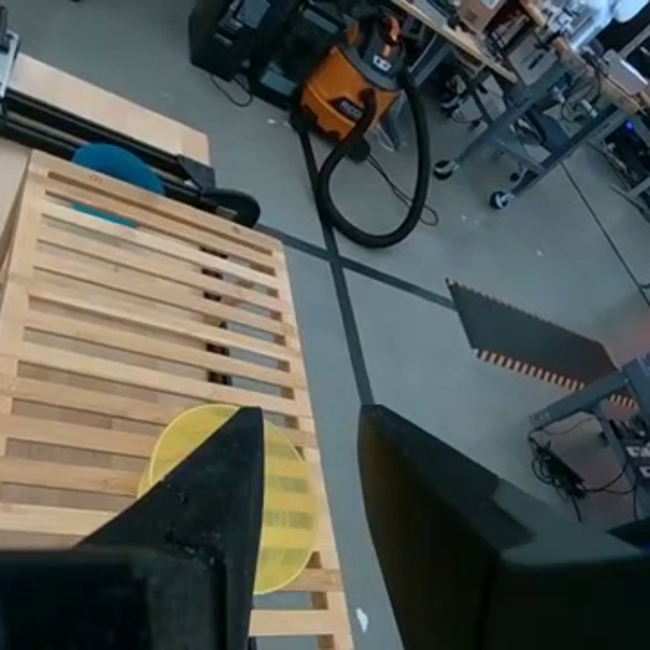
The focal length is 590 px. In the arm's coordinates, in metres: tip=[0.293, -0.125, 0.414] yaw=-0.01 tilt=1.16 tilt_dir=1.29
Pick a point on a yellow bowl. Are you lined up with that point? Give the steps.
Yellow bowl: pixel (291, 504)
Going straight down, the gripper lands: below the image
Gap right in the image ≈ 0.171 m
Gap up in the image ≈ 0.124 m
Image right, in the arm's axes = (cos(yaw), sin(yaw)) = (cos(-0.01), sin(-0.01)) = (1.000, -0.010)
Image up, in the arm's axes = (-sin(yaw), cos(yaw)) = (0.010, 1.000)
Move = gap right * image right + gap up * image up = 0.171 * (1.000, -0.010) + 0.124 * (0.010, 1.000) = (0.172, 0.122) m
Goal = tip + move = (0.293, -0.125) + (0.172, 0.122) = (0.465, -0.003) m
Distance to move = sqrt(0.172^2 + 0.122^2) = 0.211 m
Lined up (within 0.02 m)? 0.211 >= 0.02, so no
